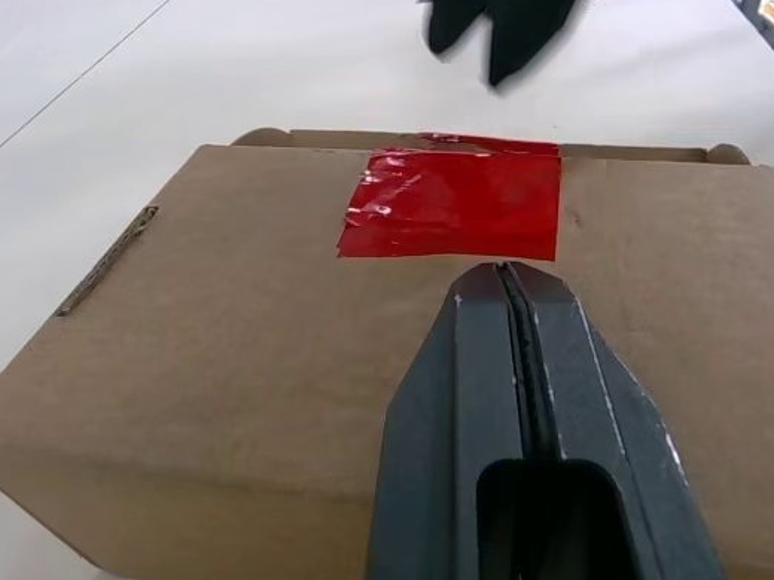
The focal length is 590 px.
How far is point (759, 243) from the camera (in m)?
0.120
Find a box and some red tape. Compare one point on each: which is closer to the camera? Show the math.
Box: pixel (186, 423), depth ~ 9.4 cm
Red tape: pixel (421, 203), depth ~ 13.4 cm
Depths: 9.4 < 13.4
Closer to the camera: box
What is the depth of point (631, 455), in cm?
5.8
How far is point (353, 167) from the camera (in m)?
0.146
